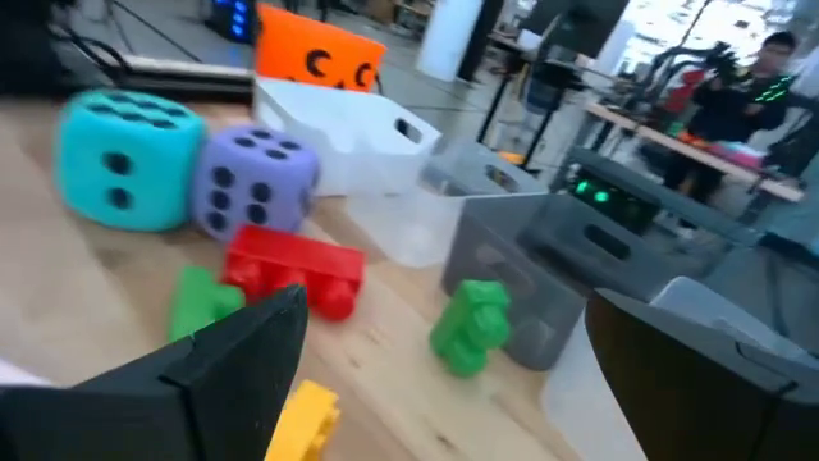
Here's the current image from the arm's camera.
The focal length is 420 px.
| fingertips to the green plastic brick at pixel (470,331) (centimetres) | right 2.9; down 10.3; forward 14.0 |
